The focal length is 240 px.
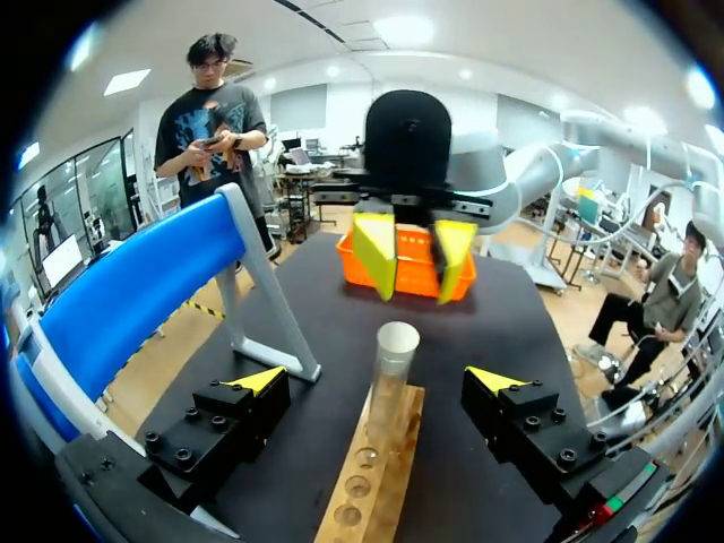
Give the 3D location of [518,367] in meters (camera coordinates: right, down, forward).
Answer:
(0.255, 0.148, 0.348)

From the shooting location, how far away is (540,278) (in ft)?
6.108

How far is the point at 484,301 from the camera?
0.502 metres

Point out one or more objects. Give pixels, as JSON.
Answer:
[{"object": "tube", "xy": [387, 386]}]

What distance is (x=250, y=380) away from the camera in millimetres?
81

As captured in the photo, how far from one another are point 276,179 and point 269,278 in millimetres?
2883

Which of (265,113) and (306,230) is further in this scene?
(265,113)

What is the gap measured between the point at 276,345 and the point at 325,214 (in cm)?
317.0

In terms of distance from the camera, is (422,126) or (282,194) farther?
(282,194)

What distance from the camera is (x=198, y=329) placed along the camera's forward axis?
4.409 ft

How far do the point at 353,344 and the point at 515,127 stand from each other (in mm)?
5581

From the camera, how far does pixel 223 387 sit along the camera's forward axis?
0.069m

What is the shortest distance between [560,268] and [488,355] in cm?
288.7

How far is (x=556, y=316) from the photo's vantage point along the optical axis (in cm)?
158.5

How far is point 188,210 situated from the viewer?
155 millimetres

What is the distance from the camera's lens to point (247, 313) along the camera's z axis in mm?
435

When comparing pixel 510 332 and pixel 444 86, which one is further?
pixel 444 86

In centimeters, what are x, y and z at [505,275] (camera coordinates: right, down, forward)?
(36.9, -2.1, 60.3)
